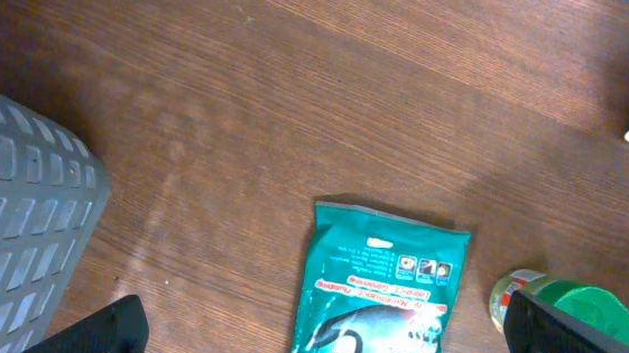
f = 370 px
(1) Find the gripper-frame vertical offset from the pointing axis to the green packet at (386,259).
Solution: Down by 122 mm.
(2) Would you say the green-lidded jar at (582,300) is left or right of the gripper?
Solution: Right.
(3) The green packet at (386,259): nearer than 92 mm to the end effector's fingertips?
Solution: No.
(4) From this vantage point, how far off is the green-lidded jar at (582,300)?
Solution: 256 mm.
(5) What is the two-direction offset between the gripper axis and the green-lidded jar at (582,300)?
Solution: Right by 181 mm; down by 114 mm.
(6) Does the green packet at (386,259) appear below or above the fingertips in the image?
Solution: Above.
